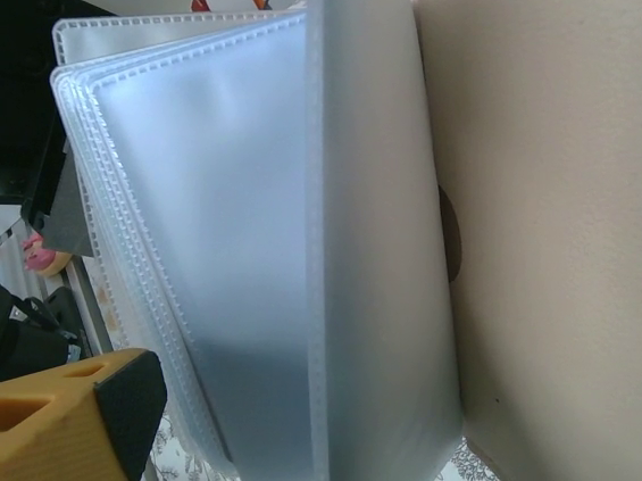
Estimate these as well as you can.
you're the gripper. is the wallet at (256, 156) less than 2 centimeters from your fingertips?
(A) No
(B) Yes
(A)
